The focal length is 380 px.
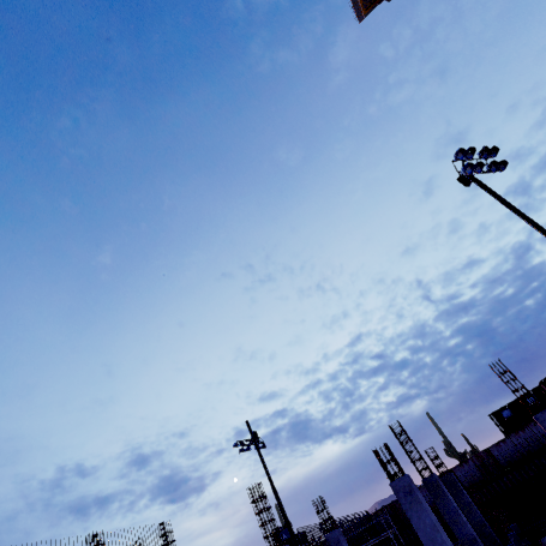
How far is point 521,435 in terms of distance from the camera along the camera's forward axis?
36260 millimetres

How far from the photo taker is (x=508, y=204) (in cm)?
1812

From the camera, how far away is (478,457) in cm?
3712

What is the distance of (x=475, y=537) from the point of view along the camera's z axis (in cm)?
1413

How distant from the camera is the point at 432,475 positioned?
15541 mm

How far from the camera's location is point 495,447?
3684cm

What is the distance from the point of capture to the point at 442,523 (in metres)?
34.3

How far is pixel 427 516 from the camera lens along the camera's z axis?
1099 centimetres
